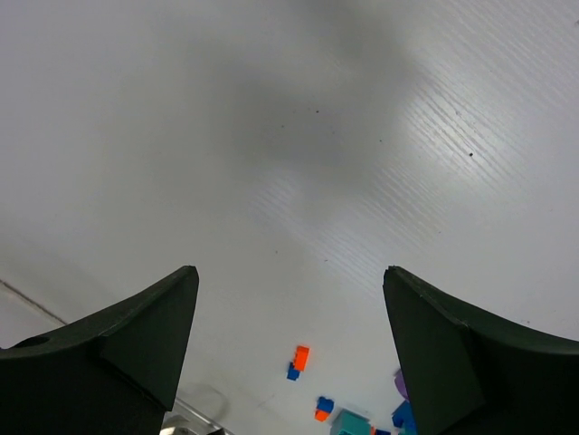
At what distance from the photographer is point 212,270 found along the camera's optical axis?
317 millimetres

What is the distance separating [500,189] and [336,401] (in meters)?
0.26

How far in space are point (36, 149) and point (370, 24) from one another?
0.28 metres

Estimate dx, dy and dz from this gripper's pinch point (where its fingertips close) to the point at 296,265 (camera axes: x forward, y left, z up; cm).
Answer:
(15.0, -0.3, -1.4)

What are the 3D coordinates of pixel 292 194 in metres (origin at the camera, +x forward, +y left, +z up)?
(0.272, 0.003, 0.021)

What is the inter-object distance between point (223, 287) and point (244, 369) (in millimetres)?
101

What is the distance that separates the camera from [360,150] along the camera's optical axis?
0.816 ft

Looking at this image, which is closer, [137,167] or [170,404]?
[170,404]

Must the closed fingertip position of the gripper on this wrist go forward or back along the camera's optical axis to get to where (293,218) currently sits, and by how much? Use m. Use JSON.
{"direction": "forward", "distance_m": 0.132}

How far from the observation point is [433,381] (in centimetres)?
9.8

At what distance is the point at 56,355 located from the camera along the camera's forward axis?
0.204 ft

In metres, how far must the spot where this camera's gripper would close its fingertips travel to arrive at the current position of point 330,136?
0.13

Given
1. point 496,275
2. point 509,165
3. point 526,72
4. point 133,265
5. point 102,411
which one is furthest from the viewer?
point 133,265

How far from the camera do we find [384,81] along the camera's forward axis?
0.23 m

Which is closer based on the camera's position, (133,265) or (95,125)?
(95,125)

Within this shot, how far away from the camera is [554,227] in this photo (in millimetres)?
247

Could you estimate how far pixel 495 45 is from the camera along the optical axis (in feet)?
0.68

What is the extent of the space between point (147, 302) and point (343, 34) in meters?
0.20

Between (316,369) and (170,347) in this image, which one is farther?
(316,369)

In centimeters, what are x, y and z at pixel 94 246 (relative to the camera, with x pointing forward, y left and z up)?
(33.0, 18.8, -2.3)

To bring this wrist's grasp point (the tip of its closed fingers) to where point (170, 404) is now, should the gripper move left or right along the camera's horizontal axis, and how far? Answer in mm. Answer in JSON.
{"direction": "left", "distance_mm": 39}

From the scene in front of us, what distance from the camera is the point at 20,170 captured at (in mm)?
309

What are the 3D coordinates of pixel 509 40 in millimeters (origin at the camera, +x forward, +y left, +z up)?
(206, -125, 106)

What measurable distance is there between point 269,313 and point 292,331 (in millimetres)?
28

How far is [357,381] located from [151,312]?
0.957ft

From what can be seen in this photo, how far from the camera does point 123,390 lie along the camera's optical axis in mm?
85

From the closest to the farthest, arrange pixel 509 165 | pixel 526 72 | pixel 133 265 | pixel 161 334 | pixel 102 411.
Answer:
1. pixel 102 411
2. pixel 161 334
3. pixel 526 72
4. pixel 509 165
5. pixel 133 265
